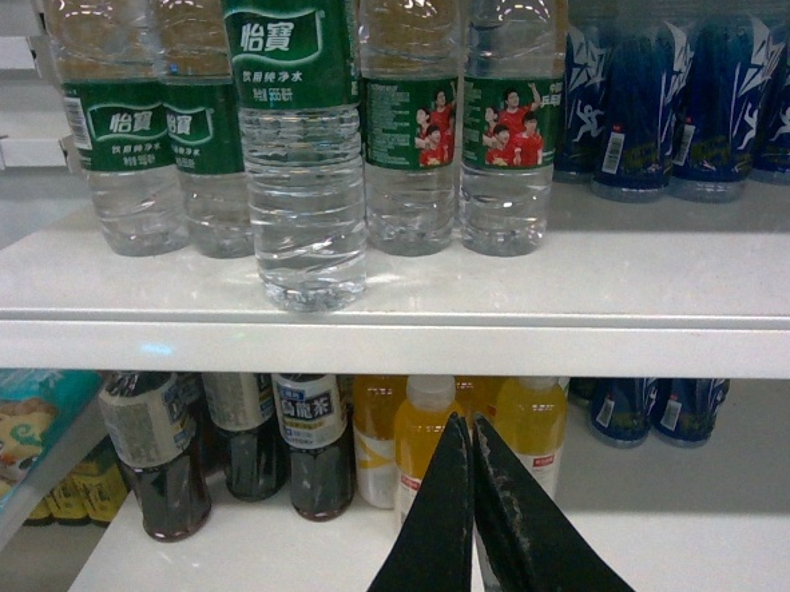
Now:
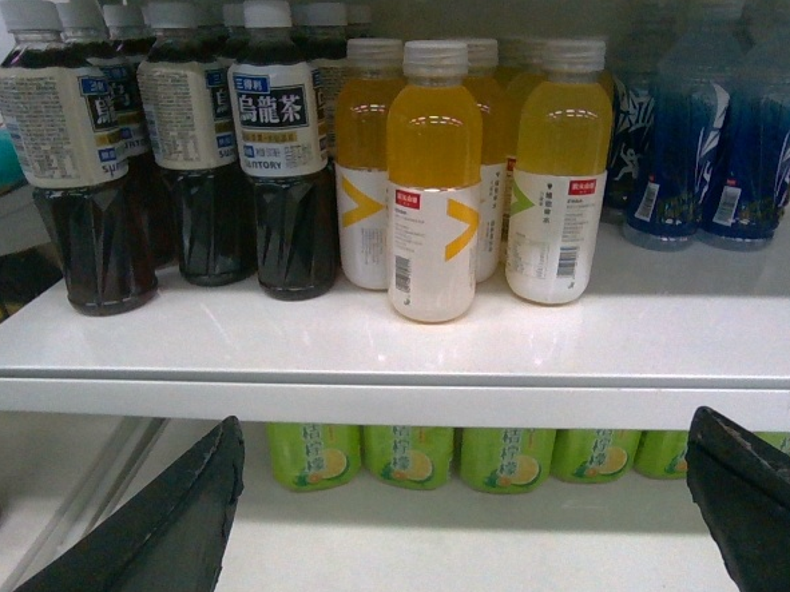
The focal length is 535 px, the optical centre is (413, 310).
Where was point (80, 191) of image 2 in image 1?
[160, 467]
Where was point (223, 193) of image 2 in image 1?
[264, 435]
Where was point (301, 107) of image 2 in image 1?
[328, 403]
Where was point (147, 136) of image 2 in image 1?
[204, 396]
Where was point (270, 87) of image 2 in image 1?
[305, 397]
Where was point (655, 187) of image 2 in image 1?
[612, 402]
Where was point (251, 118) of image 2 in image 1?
[291, 413]
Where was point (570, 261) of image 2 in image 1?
hidden
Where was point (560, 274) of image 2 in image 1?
hidden
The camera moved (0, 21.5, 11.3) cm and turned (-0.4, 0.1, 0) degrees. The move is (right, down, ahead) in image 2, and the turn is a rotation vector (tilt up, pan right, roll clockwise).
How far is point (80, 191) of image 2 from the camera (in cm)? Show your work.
In image 1: (160, 467)
Lens distortion: small
Corrected for the turn = (160, 467) rotated by (0.4, -0.1, 0) degrees = (159, 463)
Disparity in y = 463 - 191 = 272 px
Pixels from centre = 463 - 310 = 153 px
Depth = (focal length × move down - pixels from centre × move ahead) / disparity = (535 × 21.5 - 153 × 11.3) / 272 = (11502.5 - 1728.9) / 272 = 9773.6 / 272 = 35.9 cm
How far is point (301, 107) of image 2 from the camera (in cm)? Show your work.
In image 1: (328, 403)
Lens distortion: small
Corrected for the turn = (328, 403) rotated by (0.4, -0.1, 0) degrees = (327, 399)
Disparity in y = 399 - 107 = 292 px
Pixels from centre = 399 - 310 = 89 px
Depth = (focal length × move down - pixels from centre × move ahead) / disparity = (535 × 21.5 - 89 × 11.3) / 292 = (11502.5 - 1005.7) / 292 = 10496.8 / 292 = 35.9 cm
